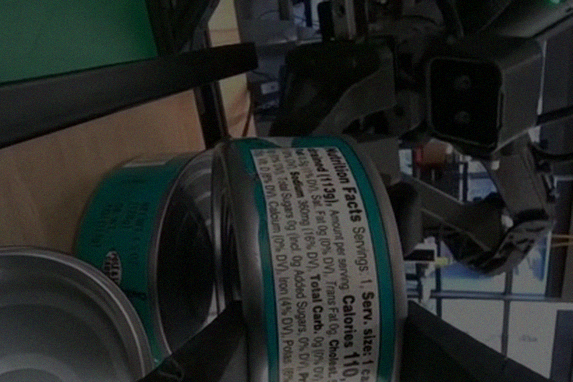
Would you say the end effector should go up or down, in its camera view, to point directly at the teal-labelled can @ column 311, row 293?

As shown by the wrist cam, the gripper reaches the teal-labelled can @ column 311, row 293 in aim by moving up.

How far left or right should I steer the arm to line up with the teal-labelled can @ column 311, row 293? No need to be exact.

The TCP must translate sideways to align with the teal-labelled can @ column 311, row 293, by 6 mm to the left.

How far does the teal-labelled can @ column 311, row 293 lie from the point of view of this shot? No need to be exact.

The estimated depth of the teal-labelled can @ column 311, row 293 from the camera is 93 mm.

